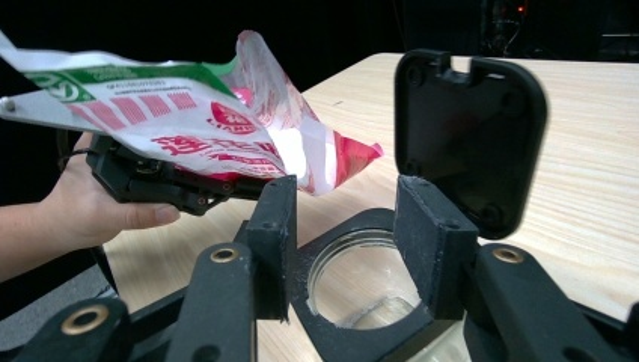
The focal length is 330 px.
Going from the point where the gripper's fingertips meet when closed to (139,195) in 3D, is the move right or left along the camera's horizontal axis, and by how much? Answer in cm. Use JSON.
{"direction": "left", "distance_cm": 13.3}

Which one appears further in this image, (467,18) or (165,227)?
(467,18)

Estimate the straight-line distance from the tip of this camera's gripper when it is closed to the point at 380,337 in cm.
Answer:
5.9

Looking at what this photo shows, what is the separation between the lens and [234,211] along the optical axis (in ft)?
1.18

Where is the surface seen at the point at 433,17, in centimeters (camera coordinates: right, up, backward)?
(49.3, 70.5, -140.6)

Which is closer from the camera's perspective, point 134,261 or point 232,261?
point 232,261

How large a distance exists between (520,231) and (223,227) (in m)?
0.27

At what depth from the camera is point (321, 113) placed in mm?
512

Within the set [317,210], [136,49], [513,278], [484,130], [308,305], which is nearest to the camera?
[513,278]

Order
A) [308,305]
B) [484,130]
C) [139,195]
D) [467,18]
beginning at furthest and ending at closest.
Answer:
[467,18]
[139,195]
[308,305]
[484,130]

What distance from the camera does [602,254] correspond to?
0.711 ft

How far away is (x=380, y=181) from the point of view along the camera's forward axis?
0.34m

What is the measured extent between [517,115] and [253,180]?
7.23 inches

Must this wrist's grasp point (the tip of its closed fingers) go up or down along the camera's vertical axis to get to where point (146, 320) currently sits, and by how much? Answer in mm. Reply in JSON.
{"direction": "down", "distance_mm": 20}

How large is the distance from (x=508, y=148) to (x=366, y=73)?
524mm

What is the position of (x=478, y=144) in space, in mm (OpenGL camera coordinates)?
(63, 15, -130)

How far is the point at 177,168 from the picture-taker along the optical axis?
235 mm

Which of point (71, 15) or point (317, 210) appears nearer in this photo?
point (317, 210)

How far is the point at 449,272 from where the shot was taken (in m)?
0.07

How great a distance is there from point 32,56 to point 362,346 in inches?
5.99

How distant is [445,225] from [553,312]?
0.03 meters

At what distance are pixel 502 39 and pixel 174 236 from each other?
6.259 feet

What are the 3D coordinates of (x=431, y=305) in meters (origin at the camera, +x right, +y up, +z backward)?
(0.027, -0.030, -0.078)

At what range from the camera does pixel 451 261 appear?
0.07 metres

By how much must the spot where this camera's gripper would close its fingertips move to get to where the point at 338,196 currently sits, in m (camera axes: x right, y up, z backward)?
(0.011, -0.010, -0.222)

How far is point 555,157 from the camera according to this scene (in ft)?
0.99

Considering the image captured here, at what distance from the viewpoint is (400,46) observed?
5.118ft
